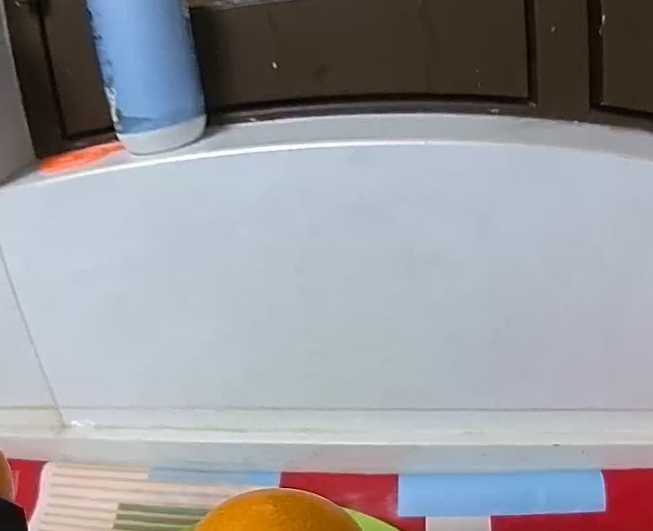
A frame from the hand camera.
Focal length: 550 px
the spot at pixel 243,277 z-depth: 14 in
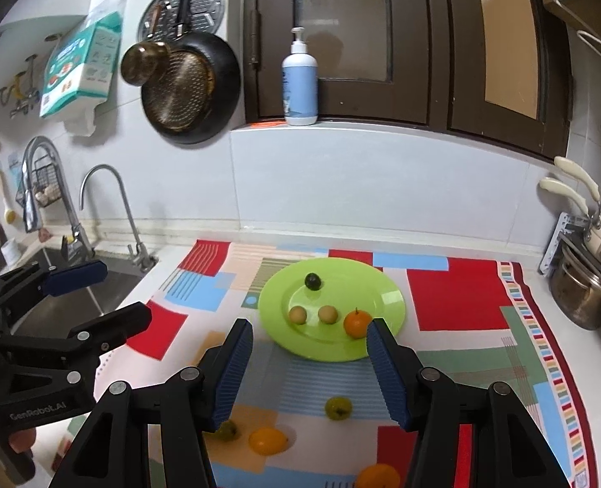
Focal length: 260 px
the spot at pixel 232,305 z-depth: 16 in
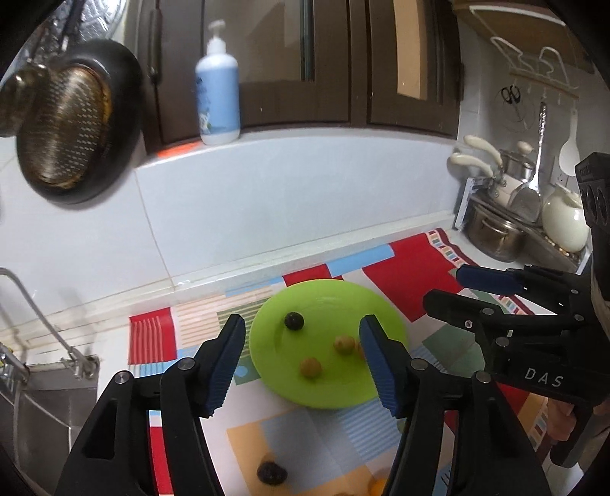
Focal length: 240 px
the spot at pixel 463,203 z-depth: 20 in
